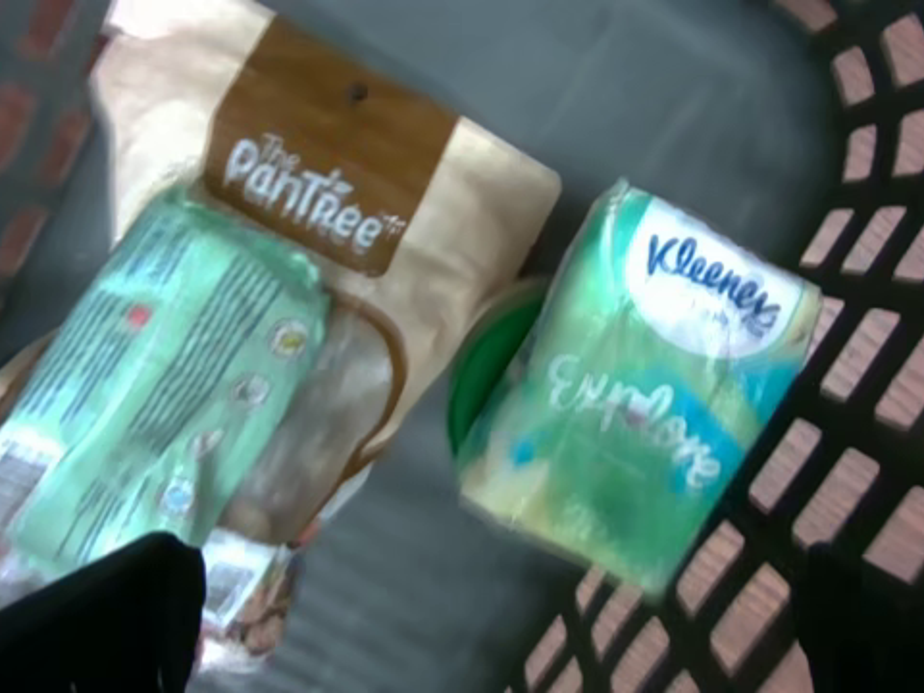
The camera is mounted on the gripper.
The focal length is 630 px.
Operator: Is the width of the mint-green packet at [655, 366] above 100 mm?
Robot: Nope.
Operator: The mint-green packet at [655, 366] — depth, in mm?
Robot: 126
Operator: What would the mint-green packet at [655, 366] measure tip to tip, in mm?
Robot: 74
